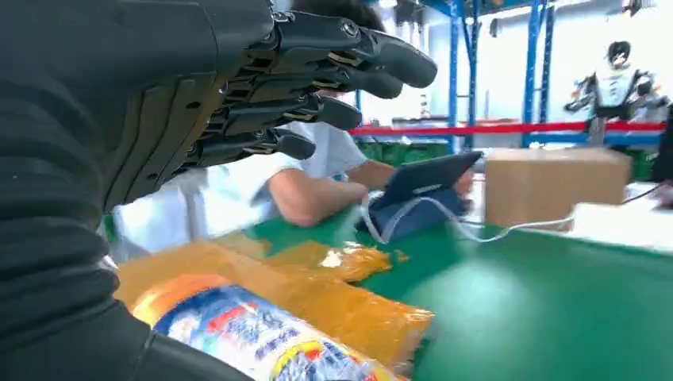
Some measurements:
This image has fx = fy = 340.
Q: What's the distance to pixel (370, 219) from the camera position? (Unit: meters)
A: 0.566 m.
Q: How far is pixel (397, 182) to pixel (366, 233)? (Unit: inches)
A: 4.1 in.
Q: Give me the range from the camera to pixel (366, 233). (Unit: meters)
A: 0.591 m.
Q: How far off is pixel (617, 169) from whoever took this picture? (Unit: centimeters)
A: 52.3 cm.
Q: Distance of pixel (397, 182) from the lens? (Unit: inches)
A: 22.2 in.
